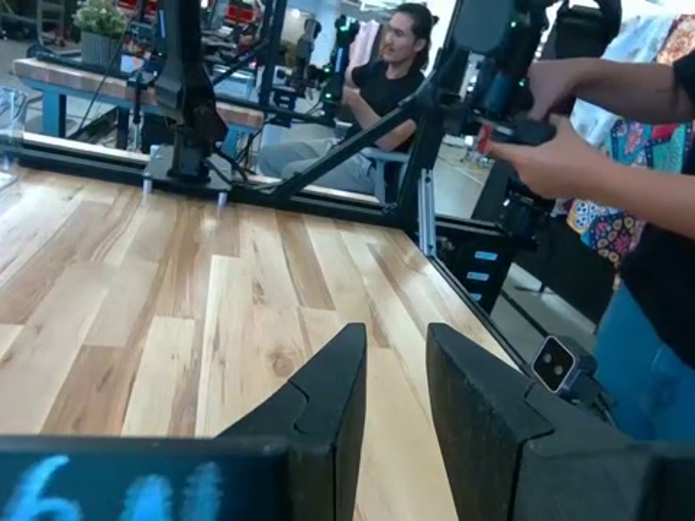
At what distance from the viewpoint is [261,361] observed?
1.289ft

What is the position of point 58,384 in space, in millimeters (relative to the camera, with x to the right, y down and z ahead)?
(-194, 83, 317)

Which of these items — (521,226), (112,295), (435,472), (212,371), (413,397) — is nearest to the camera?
(435,472)

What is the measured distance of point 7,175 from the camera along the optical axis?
2.018 feet

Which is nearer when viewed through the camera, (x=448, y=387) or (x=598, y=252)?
(x=448, y=387)

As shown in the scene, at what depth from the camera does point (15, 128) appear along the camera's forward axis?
0.592 metres

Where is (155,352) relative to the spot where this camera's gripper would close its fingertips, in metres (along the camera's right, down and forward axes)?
(-0.163, 0.052, 0.261)

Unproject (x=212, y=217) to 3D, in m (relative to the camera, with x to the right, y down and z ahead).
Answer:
(-0.190, -0.060, 0.665)

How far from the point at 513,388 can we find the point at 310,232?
0.644 metres

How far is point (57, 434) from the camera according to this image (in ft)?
0.923

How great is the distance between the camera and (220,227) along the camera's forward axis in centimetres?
63.9

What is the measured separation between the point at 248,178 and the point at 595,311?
8.616ft

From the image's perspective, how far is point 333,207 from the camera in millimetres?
787

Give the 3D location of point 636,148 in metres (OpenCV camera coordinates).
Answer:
(1.605, -0.623, 2.555)

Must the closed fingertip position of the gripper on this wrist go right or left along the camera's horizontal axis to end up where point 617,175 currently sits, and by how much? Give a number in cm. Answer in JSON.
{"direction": "right", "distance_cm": 21.9}

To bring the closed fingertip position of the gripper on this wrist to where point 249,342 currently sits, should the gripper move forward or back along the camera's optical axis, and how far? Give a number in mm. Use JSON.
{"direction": "forward", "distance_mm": 306}

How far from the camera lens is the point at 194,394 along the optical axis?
0.339 m

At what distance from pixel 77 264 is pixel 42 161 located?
0.300 m

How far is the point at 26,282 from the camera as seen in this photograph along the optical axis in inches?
16.31

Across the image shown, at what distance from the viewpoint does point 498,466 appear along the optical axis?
0.066 m

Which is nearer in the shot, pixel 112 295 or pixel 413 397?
pixel 413 397

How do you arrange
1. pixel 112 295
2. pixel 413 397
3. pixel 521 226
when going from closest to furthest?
pixel 413 397 → pixel 112 295 → pixel 521 226

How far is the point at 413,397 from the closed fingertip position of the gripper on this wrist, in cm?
30.7

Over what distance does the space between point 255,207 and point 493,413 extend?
0.711 m

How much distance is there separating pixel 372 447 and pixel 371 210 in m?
0.542

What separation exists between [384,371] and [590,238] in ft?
8.995
